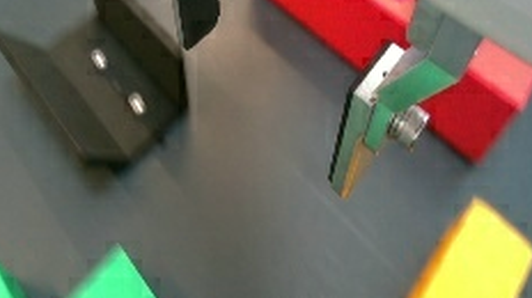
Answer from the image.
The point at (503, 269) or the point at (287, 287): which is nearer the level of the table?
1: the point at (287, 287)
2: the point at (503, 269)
1
